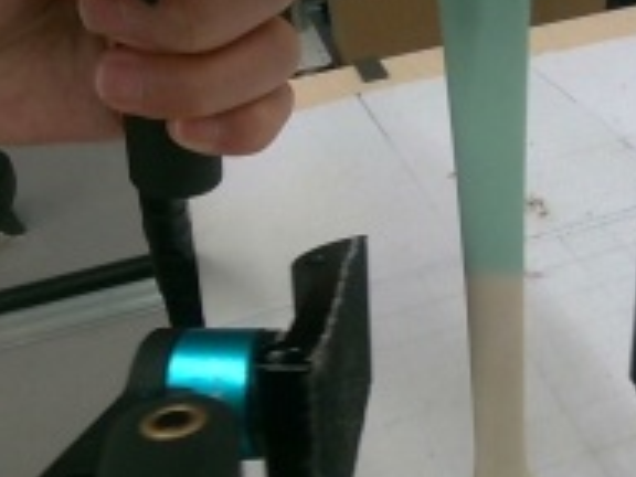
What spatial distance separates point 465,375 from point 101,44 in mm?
173

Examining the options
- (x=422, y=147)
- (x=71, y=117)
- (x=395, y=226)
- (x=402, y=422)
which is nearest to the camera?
(x=71, y=117)

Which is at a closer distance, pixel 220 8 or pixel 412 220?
pixel 220 8

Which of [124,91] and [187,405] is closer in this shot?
[187,405]

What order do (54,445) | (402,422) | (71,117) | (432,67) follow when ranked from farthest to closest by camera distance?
(54,445) → (432,67) → (402,422) → (71,117)

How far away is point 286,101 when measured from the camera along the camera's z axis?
0.196 metres

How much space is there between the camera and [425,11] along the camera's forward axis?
1.927 m

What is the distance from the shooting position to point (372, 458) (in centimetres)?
25.4

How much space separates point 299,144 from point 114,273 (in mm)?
1155

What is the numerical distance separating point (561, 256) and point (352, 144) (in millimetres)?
168

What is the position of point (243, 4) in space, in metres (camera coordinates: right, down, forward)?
(-0.016, -0.053, 0.170)

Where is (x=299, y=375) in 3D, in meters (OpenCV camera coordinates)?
(-0.002, 0.014, 0.075)

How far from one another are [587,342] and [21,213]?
1.736 metres

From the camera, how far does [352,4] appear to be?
194.0cm

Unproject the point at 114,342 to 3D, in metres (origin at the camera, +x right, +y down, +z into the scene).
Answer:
(-0.364, 0.193, 1.380)

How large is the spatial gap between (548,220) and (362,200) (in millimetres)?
102

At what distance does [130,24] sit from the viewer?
16.9 centimetres

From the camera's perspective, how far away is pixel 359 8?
1944mm

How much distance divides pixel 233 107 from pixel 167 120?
0.056 feet

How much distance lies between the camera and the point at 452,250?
1.132ft

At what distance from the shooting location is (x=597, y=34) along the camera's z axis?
566 mm

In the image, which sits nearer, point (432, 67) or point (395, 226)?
point (395, 226)

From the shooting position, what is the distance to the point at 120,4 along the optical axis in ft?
0.544
